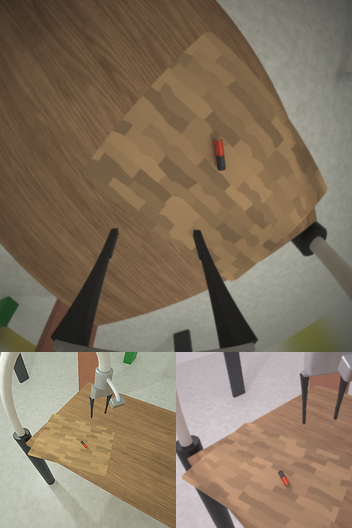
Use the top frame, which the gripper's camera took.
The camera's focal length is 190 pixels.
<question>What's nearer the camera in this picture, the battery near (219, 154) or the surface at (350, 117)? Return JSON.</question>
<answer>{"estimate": "battery near (219, 154)"}</answer>
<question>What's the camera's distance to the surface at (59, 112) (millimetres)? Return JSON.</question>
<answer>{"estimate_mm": 268}</answer>
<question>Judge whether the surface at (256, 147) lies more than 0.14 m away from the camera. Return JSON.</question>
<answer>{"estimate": true}</answer>
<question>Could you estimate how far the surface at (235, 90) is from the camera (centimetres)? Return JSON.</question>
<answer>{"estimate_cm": 28.4}</answer>
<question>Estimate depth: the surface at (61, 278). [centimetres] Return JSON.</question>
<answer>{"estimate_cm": 38.2}</answer>
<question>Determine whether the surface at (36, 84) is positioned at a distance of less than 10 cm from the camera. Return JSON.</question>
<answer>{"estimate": false}</answer>
